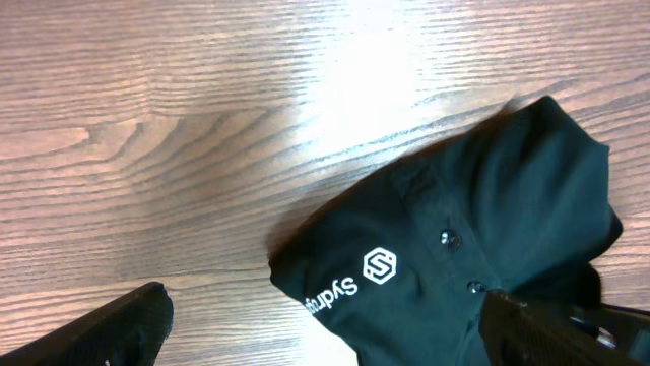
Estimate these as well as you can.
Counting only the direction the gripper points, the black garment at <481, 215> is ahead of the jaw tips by 137 millimetres.
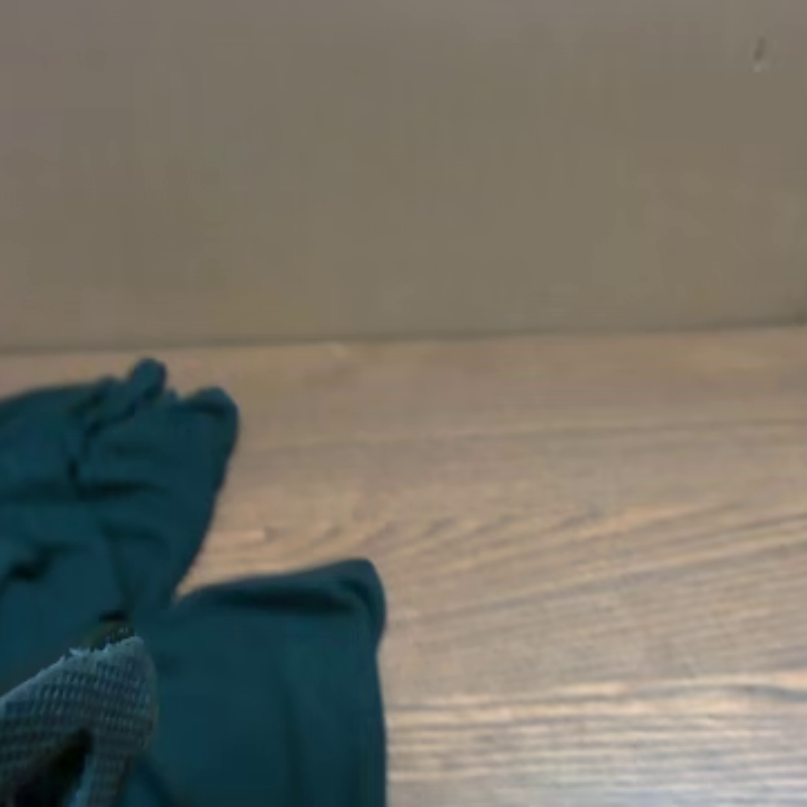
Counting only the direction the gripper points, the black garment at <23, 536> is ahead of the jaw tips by 220 millimetres.
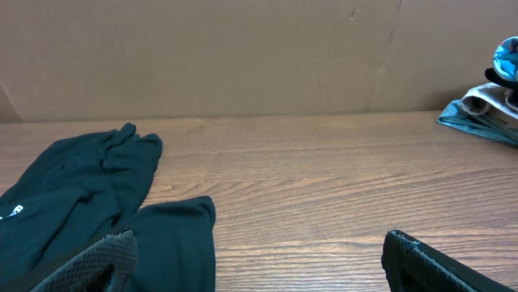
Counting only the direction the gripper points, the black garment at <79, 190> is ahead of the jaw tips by 209 millimetres.
